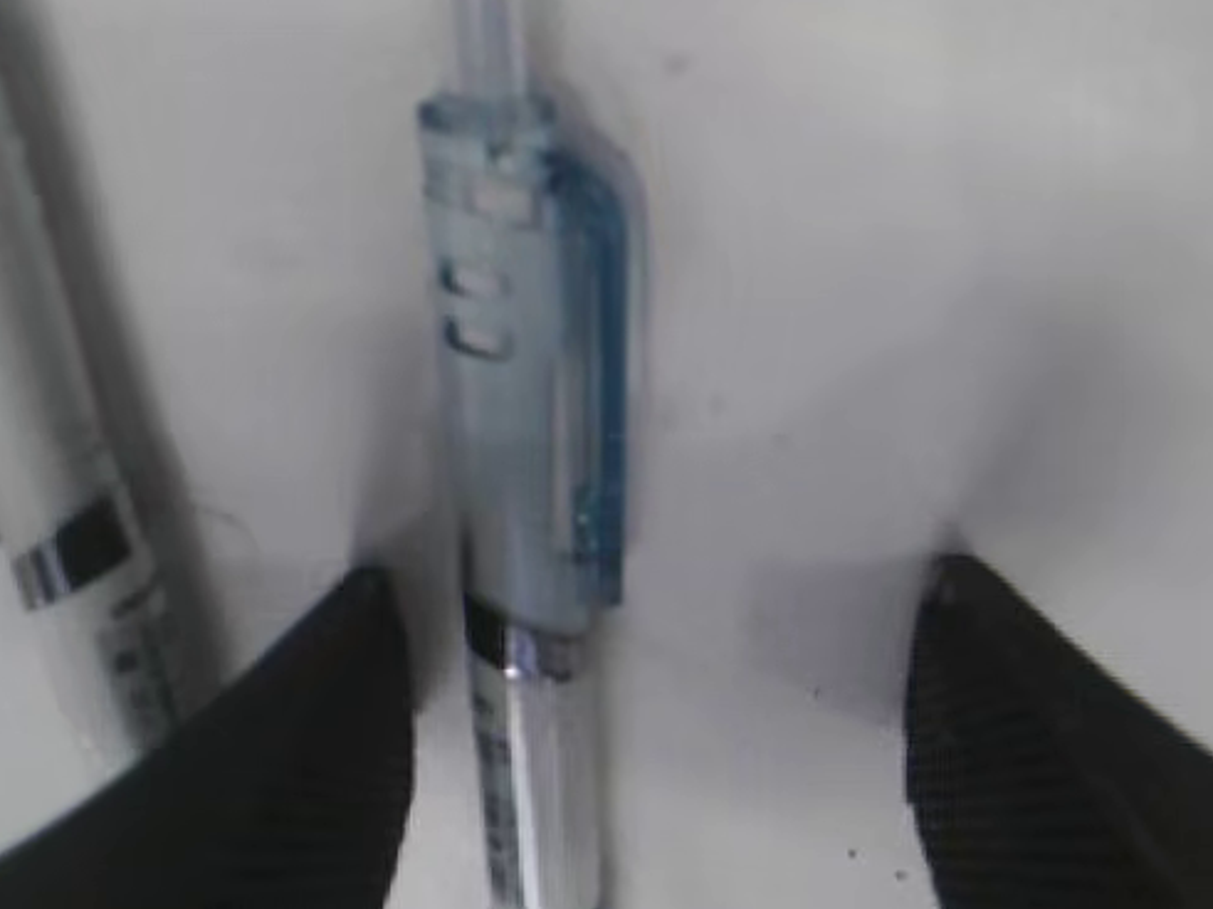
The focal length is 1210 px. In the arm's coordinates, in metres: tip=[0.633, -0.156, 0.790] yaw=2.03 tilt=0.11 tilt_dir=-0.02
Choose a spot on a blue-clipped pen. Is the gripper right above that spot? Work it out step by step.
Blue-clipped pen: pixel (524, 544)
Going straight down, the gripper lands at: (653, 599)
Offset right in the picture ≈ -0.011 m
Offset up in the picture ≈ 0.014 m
Picture right, in the arm's axes = (cos(yaw), sin(yaw)) = (cos(2.03), sin(2.03)) = (-0.443, 0.896)
Picture up, in the arm's axes = (-sin(yaw), cos(yaw)) = (-0.896, -0.443)
Move = offset right · picture right + offset up · picture up = -0.011 · (-0.443, 0.896) + 0.014 · (-0.896, -0.443) = (-0.008, -0.016) m
New position = tip + move = (0.633, -0.156) + (-0.008, -0.016) = (0.625, -0.172) m
Length of the move = √((-0.008)² + (-0.016)²) = 0.018 m
Lined up (within 0.02 m)? 0.018 < 0.02, so yes
